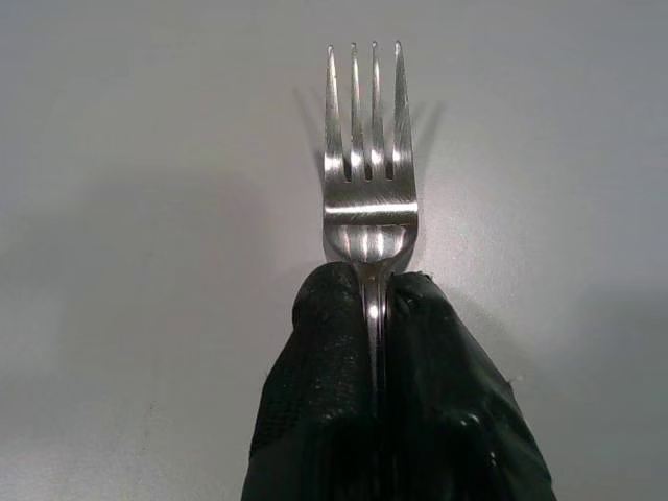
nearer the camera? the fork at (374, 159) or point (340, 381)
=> Point (340, 381).
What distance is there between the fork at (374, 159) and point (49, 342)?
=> Approximately 10 cm.
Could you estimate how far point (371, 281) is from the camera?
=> Approximately 11 cm.
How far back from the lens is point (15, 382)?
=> Approximately 11 cm.
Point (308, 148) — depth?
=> Approximately 12 cm.
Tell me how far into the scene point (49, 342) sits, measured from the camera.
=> Approximately 11 cm.
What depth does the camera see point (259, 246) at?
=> Approximately 11 cm.
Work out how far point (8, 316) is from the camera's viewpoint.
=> Approximately 11 cm.
